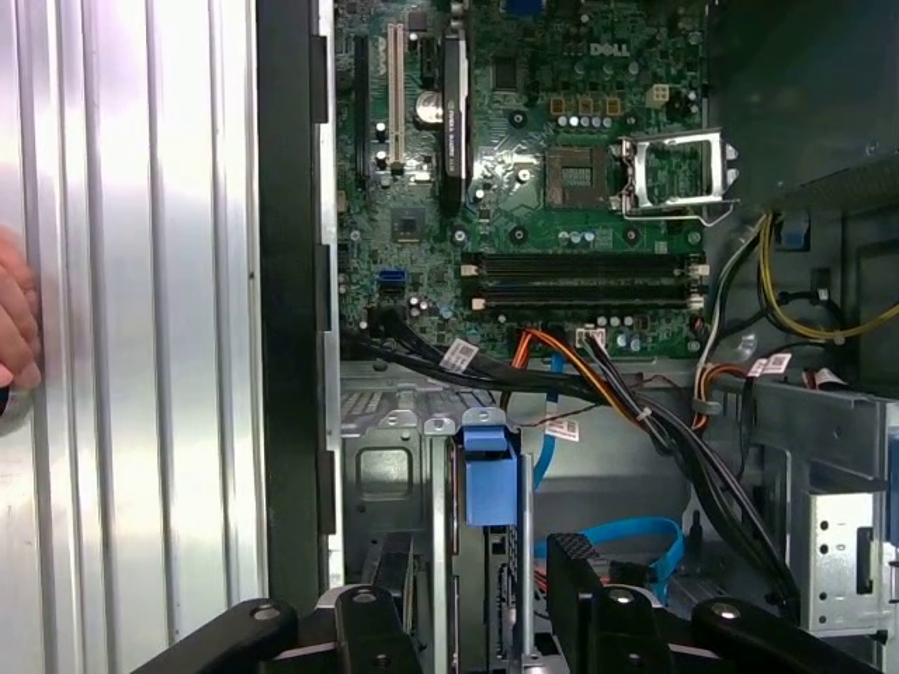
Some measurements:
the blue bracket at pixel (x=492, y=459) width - 0.8 inches
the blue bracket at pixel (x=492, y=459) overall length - 1.6 inches
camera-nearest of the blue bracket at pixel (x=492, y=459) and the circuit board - the blue bracket
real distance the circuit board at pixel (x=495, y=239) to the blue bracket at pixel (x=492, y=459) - 7.1 inches
